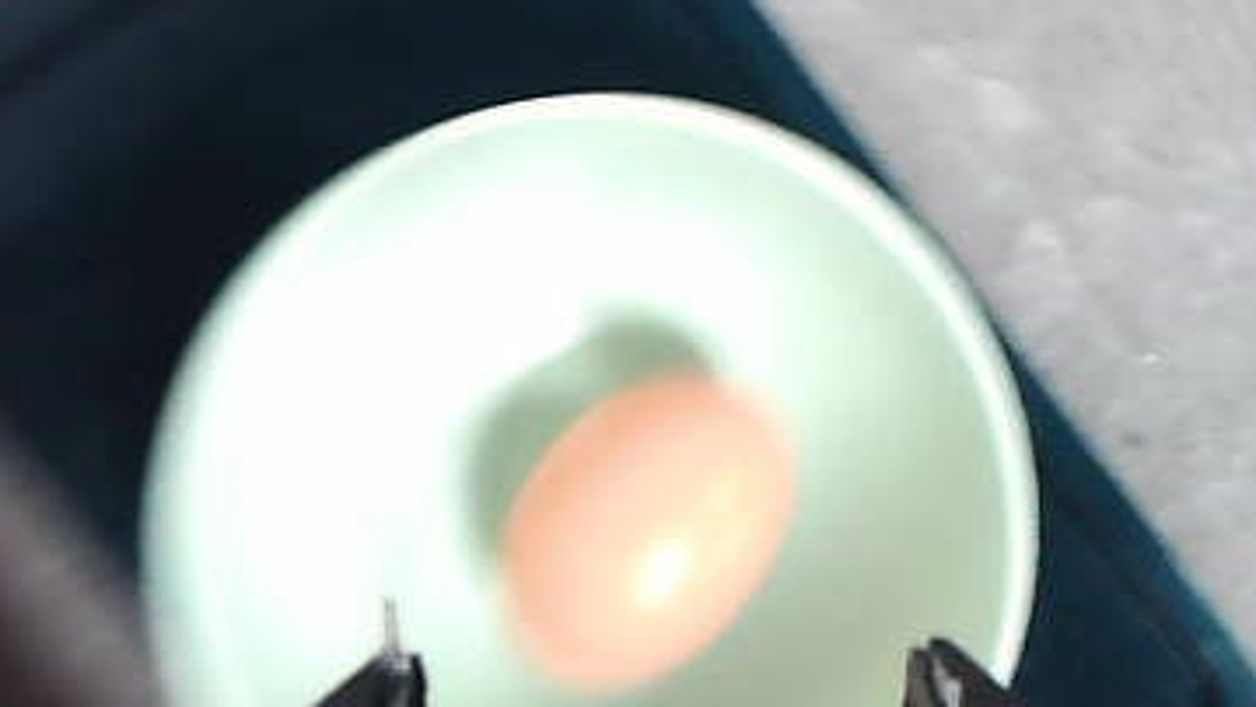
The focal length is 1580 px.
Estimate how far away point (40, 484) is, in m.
0.281
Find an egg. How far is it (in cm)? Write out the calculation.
Position in the image: (648, 523)
Edge pixels: (527, 648), (764, 410)
Size in the image = √((764 − 527)² + (648 − 410)²) = 336 px
Actual size ≈ 6.2 cm
Distance = focal length × actual size ÷ size in the image = 1580 × 6.2 ÷ 336 = 29.2 cm
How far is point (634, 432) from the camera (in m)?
0.296
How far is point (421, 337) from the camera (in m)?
0.283
